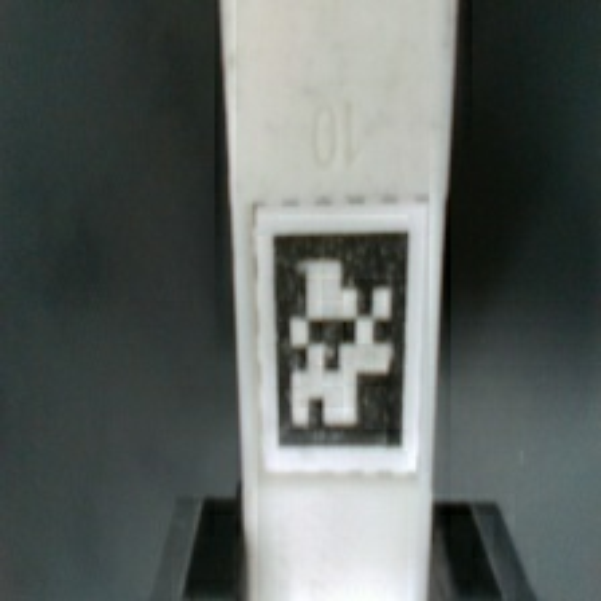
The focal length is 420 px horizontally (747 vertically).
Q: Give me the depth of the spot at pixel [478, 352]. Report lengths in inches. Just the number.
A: 4.5
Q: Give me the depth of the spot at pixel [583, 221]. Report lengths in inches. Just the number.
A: 4.3
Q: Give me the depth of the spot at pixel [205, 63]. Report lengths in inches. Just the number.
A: 4.0
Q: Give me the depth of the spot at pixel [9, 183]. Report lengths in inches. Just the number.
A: 4.3
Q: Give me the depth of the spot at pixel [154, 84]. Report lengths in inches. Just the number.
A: 4.1
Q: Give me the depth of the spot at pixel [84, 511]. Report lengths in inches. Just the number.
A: 5.1
